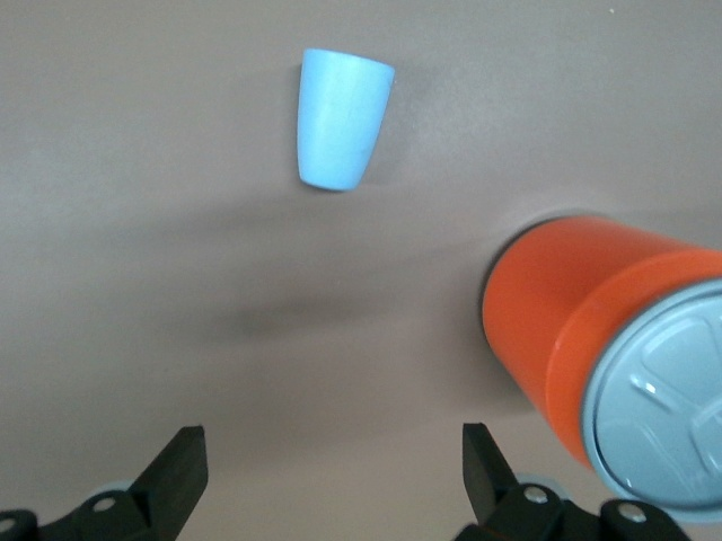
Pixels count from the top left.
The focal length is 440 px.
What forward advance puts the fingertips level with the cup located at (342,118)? 207 millimetres in the pointing direction.
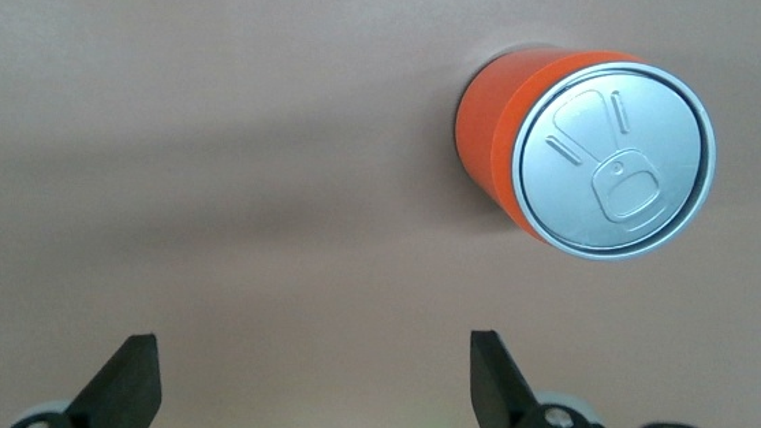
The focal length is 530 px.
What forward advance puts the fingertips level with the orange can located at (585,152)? 264 millimetres in the pointing direction.
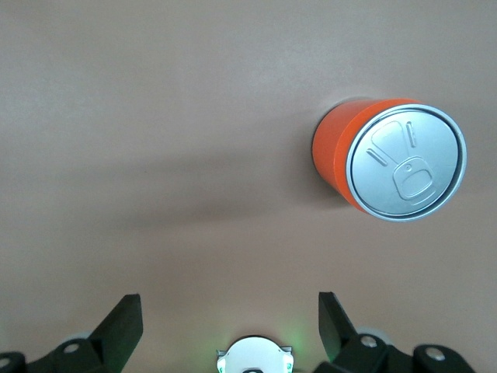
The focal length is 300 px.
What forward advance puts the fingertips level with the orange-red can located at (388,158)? 253 millimetres in the pointing direction.
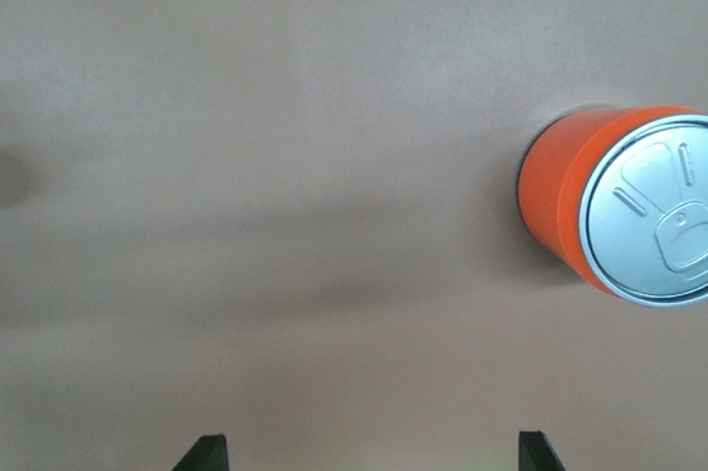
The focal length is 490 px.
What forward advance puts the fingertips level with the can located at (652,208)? 255 millimetres in the pointing direction.
